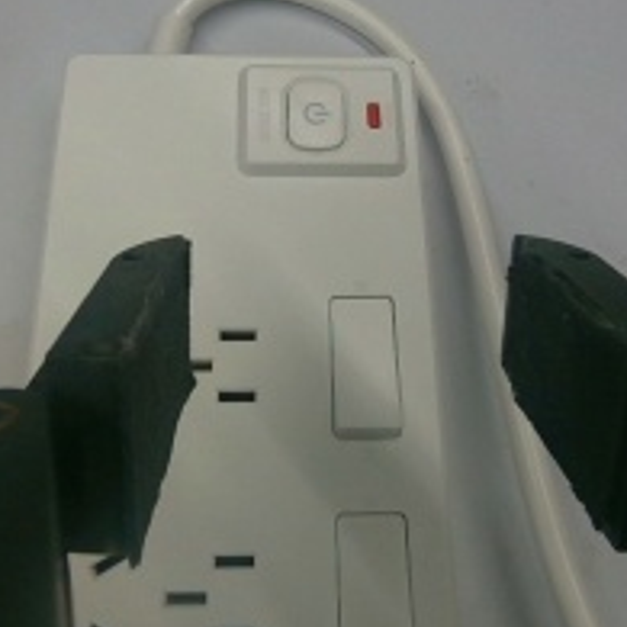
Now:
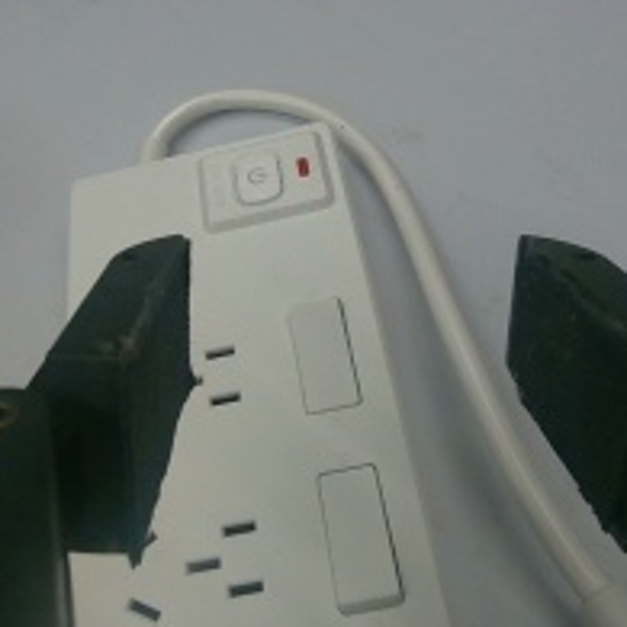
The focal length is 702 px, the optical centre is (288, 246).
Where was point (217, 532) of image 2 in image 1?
[207, 561]
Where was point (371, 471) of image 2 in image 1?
[400, 521]
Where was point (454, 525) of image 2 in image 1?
[459, 570]
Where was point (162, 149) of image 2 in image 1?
[184, 30]
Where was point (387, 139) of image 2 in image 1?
[458, 89]
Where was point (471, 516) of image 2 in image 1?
[478, 563]
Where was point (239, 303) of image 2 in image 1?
[269, 276]
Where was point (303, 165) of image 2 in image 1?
[374, 113]
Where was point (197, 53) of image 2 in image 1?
out of view
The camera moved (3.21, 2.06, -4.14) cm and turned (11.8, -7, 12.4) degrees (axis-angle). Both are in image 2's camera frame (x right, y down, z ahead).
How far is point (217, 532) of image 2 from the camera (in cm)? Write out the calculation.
Match in image 1: (207, 561)
Lens distortion: small
Without the rotation = (207, 561) rotated by (-11.8, 7, -12.4) degrees = (383, 756)
Shift in y = 756 − 532 = 224 px
Pixels from centre = 756 − 246 = 510 px
Depth = (focal length × move down − pixels from centre × move ahead) ÷ shift = (702 × 2.06 − 510 × (-4.14)) ÷ 224 = (1446.12 − (-2111.4)) ÷ 224 = 3557.52 ÷ 224 = 15.9 cm
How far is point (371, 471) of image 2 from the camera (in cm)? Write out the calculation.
Match in image 1: (400, 521)
Lens distortion: small
Without the rotation = (400, 521) rotated by (-11.8, 7, -12.4) degrees = (590, 671)
Shift in x = 590 − 371 = 219 px
Pixels from centre = 590 − 288 = 302 px
Depth = (focal length × move right − pixels from centre × move ahead) ÷ shift = (702 × 3.21 − 302 × (-4.14)) ÷ 219 = (2253.42 − (-1250.28)) ÷ 219 = 3503.7 ÷ 219 = 16.0 cm
